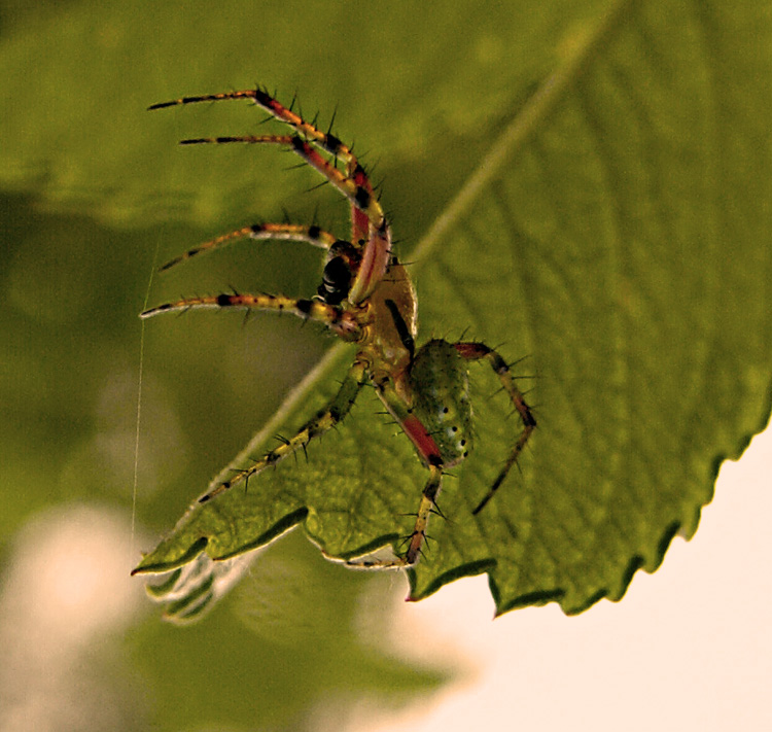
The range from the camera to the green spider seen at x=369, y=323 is 3.1 centimeters.
